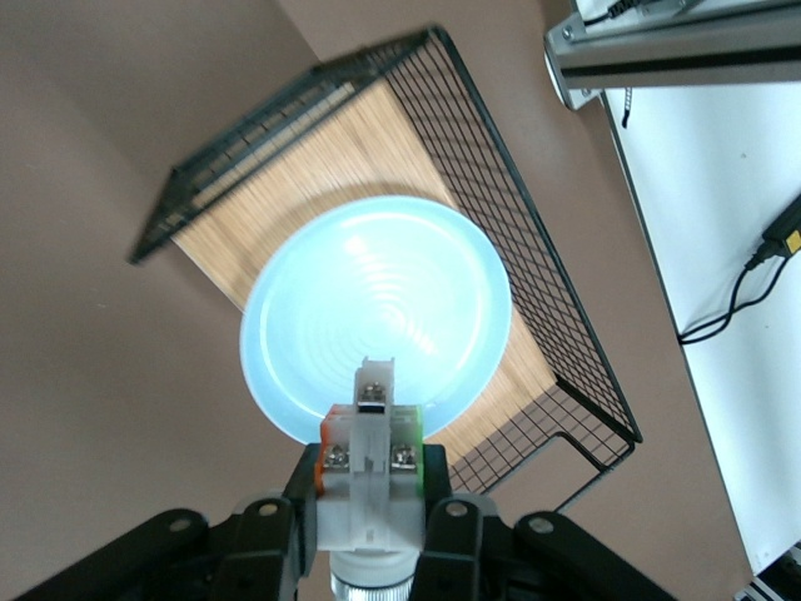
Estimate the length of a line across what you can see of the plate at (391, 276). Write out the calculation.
Real size ≈ 18.1 cm
Opposite edges: (241, 325), (510, 310)
Apparent size = √((510 − 241)² + (325 − 310)²) = 269 px
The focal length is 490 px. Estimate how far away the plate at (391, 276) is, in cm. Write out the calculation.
Depth = focal length × real size / apparent size = 490 × 18.1 / 269 = 33.0 cm
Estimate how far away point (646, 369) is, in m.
0.696
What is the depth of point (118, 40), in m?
0.357
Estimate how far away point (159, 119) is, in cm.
38.3
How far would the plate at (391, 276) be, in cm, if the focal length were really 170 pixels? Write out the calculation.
Depth = focal length × real size / apparent size = 170 × 18.1 / 269 = 11.4 cm
